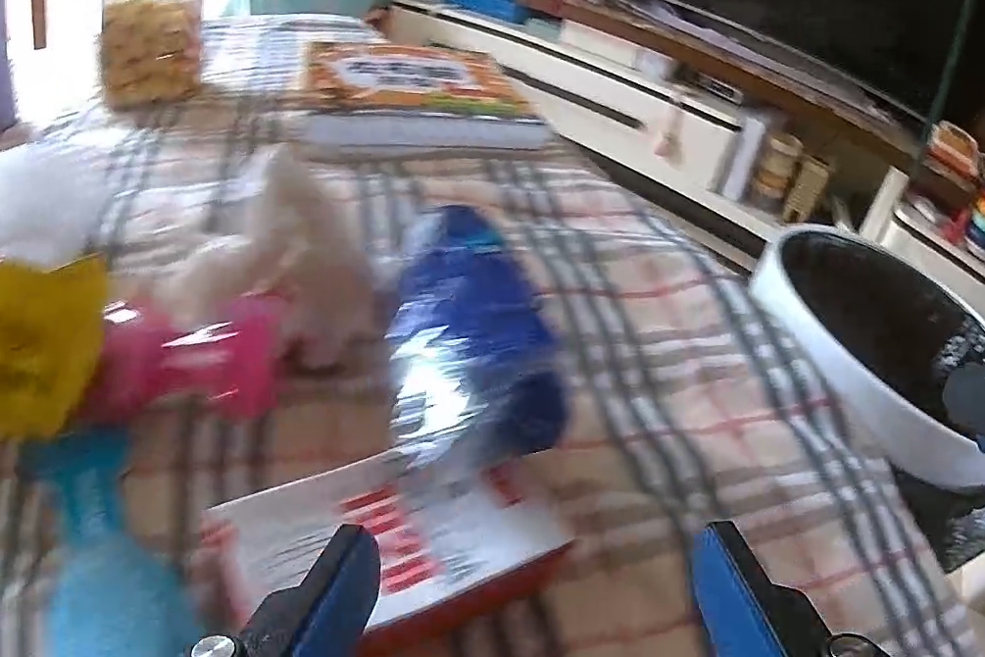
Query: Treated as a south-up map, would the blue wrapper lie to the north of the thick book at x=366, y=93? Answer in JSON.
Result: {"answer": "yes"}
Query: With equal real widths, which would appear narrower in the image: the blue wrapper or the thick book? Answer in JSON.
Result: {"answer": "the thick book"}
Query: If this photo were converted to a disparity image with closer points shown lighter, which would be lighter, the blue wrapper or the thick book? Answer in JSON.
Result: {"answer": "the blue wrapper"}
